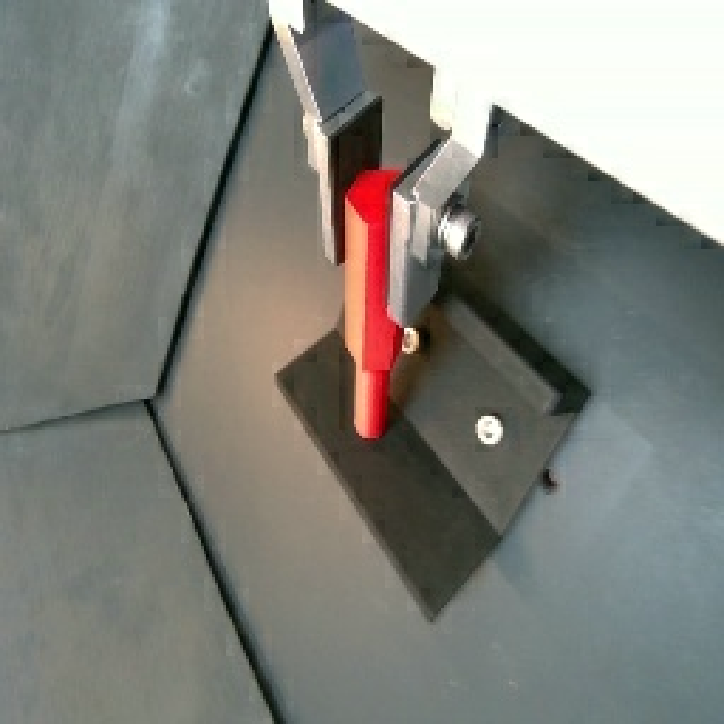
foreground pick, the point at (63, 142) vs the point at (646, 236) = The point at (646, 236).
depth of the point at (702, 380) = 5.9 inches.
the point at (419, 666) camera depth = 8.5 inches.
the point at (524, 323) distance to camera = 7.4 inches.
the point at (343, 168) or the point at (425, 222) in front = The point at (425, 222).
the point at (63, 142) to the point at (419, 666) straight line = 14.1 inches.
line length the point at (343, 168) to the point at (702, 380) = 5.2 inches.
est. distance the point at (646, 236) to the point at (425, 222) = 3.9 inches.
